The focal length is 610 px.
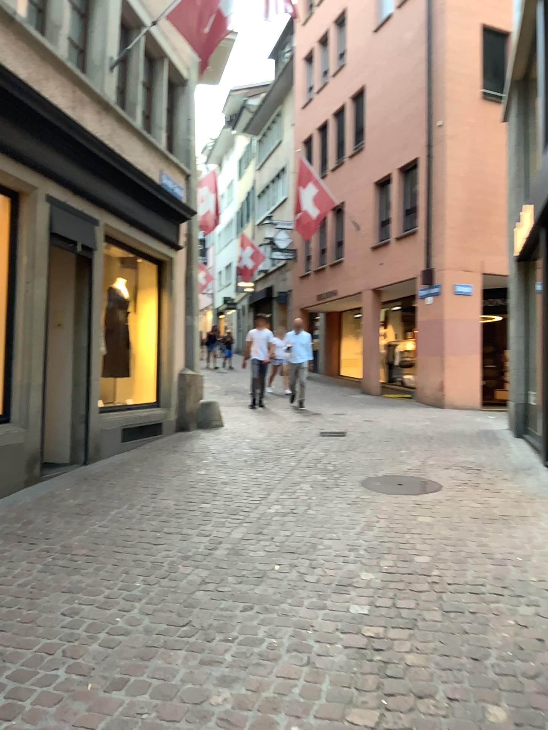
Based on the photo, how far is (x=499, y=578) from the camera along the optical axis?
3223mm

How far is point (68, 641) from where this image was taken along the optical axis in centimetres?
262

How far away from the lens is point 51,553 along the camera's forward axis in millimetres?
3650

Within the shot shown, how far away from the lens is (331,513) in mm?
4508

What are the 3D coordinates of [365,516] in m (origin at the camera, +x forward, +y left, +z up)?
(4.41, -0.67, -1.15)

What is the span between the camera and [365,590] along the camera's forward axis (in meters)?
3.13

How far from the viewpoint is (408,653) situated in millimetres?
2496

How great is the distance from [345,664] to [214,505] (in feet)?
8.10

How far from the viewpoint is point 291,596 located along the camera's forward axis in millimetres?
3082

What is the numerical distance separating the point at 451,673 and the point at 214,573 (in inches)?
57.2

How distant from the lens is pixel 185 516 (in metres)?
4.47

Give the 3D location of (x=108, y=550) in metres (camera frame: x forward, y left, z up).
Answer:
(3.72, 1.00, -1.18)

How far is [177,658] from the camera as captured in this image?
2.48 meters

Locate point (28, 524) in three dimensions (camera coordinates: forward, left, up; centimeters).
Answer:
(417, 167, -115)

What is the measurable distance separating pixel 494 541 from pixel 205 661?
6.94 feet
